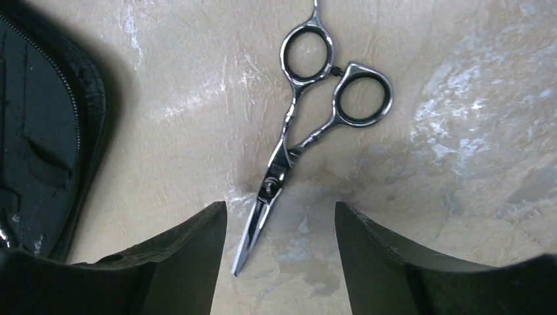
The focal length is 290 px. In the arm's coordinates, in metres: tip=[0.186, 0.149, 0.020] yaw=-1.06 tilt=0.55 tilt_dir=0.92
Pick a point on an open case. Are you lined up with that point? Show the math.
Open case: at (40, 131)
Where the gripper would land: (285, 200)
Offset right in the image ≈ -0.144 m
Offset up in the image ≈ 0.036 m
Image right, in the arm's axes = (cos(yaw), sin(yaw)) = (cos(-1.06), sin(-1.06)) = (0.489, -0.872)
Image up, in the arm's axes = (-sin(yaw), cos(yaw)) = (0.872, 0.489)
Move = offset right × image right + offset up × image up = -0.144 × (0.489, -0.872) + 0.036 × (0.872, 0.489) = (-0.039, 0.143) m
New position = tip + move = (0.186, 0.149) + (-0.039, 0.143) = (0.147, 0.292) m
Length of the move = √((-0.039)² + 0.143²) = 0.148 m
Lined up (within 0.02 m)? 0.148 ≥ 0.02, so no
